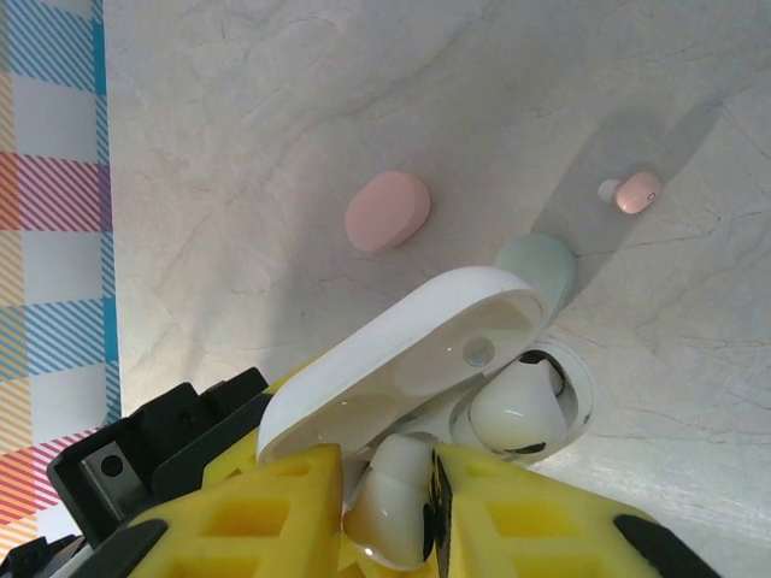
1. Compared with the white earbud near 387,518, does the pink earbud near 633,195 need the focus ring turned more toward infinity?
Yes.
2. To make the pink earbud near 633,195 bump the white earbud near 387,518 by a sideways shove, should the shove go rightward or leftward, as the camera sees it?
Leftward.
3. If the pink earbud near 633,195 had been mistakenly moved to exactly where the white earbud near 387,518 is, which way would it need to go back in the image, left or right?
Right.
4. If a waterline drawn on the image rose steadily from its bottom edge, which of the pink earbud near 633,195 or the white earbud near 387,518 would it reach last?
The pink earbud.
